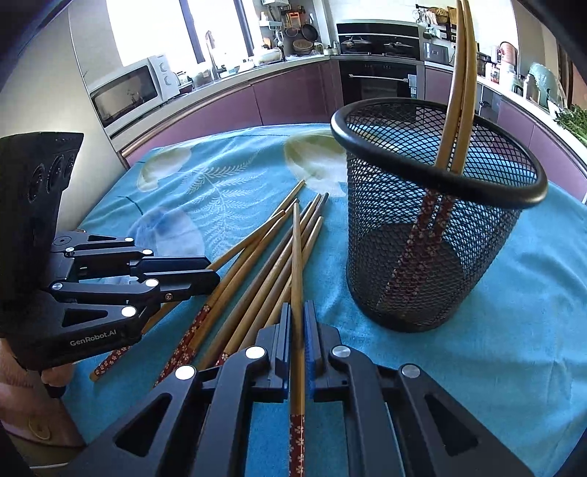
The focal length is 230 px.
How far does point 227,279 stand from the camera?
0.480 ft

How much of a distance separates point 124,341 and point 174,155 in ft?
1.165

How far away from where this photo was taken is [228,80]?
71.6cm

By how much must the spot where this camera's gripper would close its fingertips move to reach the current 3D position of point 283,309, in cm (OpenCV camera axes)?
(-0.7, -0.9, -1.9)

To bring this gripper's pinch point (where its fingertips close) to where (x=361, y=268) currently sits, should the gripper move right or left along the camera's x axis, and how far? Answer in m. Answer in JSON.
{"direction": "right", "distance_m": 0.031}

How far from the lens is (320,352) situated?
78mm

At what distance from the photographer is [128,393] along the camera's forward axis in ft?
0.331

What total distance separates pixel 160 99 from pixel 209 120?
260 mm

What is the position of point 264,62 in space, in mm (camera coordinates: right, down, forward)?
(-262, -1633, 1401)

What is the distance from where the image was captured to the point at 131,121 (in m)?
0.575

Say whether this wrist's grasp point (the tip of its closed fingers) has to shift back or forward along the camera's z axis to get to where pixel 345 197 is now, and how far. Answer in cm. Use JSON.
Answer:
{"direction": "forward", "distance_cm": 5.3}

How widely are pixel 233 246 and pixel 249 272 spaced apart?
0.100ft

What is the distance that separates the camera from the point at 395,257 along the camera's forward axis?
81mm

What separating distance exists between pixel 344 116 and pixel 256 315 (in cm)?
11.1

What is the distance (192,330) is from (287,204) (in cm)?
12.3

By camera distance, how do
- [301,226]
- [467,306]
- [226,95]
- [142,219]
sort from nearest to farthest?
[467,306] → [301,226] → [142,219] → [226,95]

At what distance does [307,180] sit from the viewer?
208 mm

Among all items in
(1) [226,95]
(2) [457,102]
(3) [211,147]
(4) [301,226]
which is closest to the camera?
(2) [457,102]

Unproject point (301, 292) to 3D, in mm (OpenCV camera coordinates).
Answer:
(4, 22, 126)

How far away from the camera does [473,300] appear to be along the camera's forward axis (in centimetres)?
10.7

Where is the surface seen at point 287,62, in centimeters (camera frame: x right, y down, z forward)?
(-4.8, -120.7, 104.2)

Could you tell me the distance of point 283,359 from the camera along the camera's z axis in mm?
75

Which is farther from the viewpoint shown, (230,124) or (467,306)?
(230,124)

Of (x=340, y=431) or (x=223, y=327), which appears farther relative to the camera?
(x=223, y=327)

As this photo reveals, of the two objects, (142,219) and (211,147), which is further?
(211,147)

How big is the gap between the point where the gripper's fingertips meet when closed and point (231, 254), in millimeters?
66

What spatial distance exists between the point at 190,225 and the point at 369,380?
19.6 centimetres
